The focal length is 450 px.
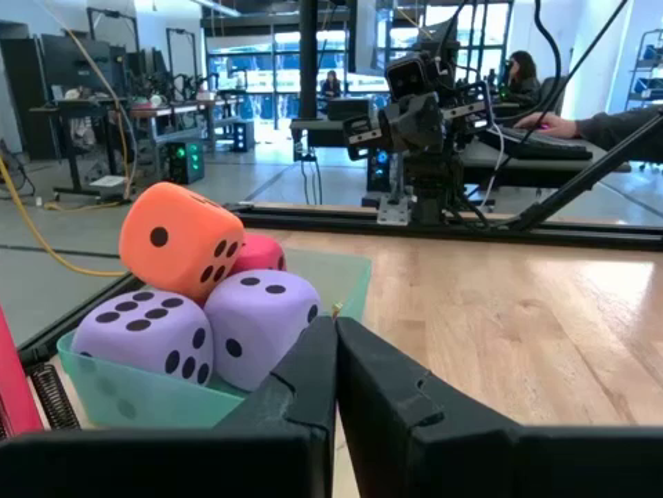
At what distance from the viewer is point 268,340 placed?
0.336 meters

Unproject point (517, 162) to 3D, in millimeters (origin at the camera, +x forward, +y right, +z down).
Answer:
(1103, 436, -204)

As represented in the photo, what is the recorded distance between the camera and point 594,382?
0.396m

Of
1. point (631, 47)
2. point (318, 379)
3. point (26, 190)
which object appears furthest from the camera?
point (631, 47)

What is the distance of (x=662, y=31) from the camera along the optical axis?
481.3 cm

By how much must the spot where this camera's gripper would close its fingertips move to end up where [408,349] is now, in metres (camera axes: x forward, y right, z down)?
(0.324, 0.072, 0.075)

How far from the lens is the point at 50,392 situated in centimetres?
17.0

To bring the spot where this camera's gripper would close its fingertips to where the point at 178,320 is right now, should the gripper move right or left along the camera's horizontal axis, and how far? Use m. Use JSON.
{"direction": "left", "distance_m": 0.111}

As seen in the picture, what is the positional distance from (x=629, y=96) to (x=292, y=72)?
3.618 meters

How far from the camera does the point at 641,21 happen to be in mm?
4870

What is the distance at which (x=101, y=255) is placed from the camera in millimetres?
2916

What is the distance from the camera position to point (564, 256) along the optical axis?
0.676 metres

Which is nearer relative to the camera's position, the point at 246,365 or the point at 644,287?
the point at 246,365

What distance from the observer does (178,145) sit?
14.723 ft

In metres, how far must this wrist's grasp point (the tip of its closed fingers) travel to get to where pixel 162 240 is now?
0.278

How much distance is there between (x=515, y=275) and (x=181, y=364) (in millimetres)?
458

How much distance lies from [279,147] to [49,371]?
16.911 ft

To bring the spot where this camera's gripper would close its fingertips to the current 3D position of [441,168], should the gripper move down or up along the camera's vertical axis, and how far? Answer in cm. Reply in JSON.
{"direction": "up", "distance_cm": 14.6}

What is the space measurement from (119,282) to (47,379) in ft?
1.258

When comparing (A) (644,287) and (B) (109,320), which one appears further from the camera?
(A) (644,287)

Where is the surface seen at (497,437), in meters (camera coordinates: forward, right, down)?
(0.039, 0.014, 0.016)

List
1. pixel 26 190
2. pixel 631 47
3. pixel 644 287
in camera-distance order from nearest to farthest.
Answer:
pixel 644 287, pixel 26 190, pixel 631 47

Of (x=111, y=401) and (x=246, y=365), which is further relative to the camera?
(x=246, y=365)

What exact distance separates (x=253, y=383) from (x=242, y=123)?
5002mm

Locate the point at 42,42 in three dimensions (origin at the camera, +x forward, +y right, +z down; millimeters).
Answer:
(3716, -2552, -1827)

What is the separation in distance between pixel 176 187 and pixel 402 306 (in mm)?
284

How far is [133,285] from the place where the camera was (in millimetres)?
537
